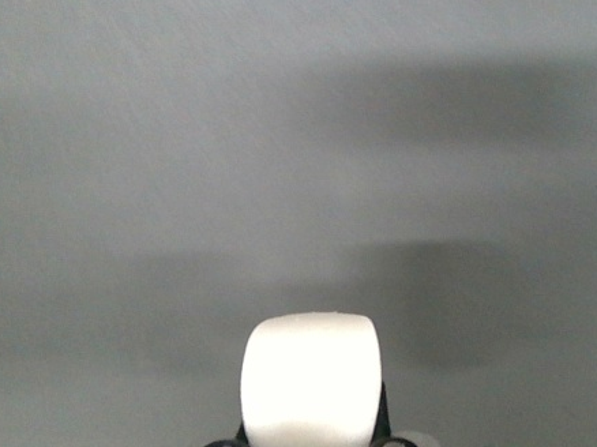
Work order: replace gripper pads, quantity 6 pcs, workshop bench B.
Prompt: Camera-to-point near (311,413) range? A rough figure will do.
Response: 12 centimeters

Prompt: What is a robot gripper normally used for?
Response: Grasping and holding objects.

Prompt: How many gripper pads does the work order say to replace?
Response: The work order says to replace 6 pcs.

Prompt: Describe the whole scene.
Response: A plain grey surface fills most of the view, with soft, blurry darker patches across it. At the bottom is a pale, rounded shape that looks very bright, with small black parts on either side of its lower end.

Prompt: What's the 3D distance the surface at (330,431) to the surface at (100,21)? A rough figure will do.
Response: 17 centimeters

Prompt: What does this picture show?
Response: It shows a bright white, rounded block-like object with dark parts beside its base, in front of a plain grey surface.

